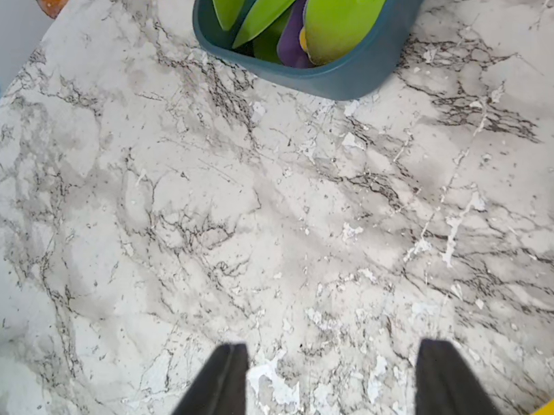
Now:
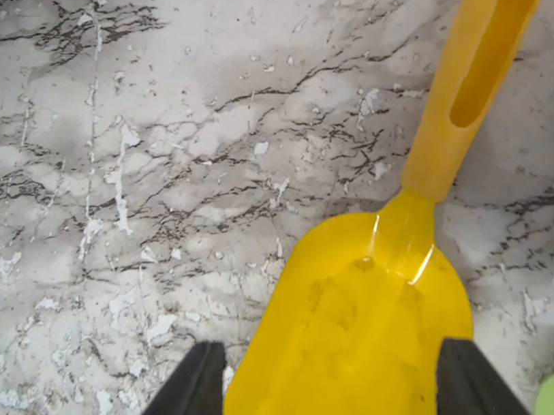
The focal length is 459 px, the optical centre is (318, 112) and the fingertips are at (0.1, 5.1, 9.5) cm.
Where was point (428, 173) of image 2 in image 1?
out of view
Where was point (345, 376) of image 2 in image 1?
out of view
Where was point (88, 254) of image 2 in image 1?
[411, 261]
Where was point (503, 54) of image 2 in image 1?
out of view
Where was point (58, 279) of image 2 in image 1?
[382, 263]
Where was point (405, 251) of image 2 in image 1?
out of view
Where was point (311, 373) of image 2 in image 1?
out of view
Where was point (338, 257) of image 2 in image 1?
out of view
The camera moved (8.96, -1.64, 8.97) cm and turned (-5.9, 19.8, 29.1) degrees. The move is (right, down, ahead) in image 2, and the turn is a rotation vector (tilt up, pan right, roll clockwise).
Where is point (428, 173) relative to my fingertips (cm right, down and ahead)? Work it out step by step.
In image 1: out of view, so can't triangulate
Depth ≈ 15.8 cm
Right of the camera = (x − centre x) × depth / focal length = (428 − 318) × 15.8 / 459 = 3.8 cm
Down from the camera = (y − centre y) × depth / focal length = (173 − 112) × 15.8 / 459 = 2.1 cm
From the fingertips = (right, down, depth) − fingertips = (3.8, 2.1, 15.8) − (0.1, 5.1, 9.5) = (3.7, -3.0, 6.3) cm
Is that point where the fingertips would close? no
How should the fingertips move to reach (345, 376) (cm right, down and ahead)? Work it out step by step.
In image 1: out of view, so can't triangulate
Depth ≈ 14.7 cm
Right of the camera ≈ 0.8 cm
Down from the camera ≈ 7.9 cm
From the fingertips = (right, down, depth) − fingertips = (0.8, 7.9, 14.7) − (0.1, 5.1, 9.5) = (0.7, 2.8, 5.2) cm
Is that point where the fingertips would close? no
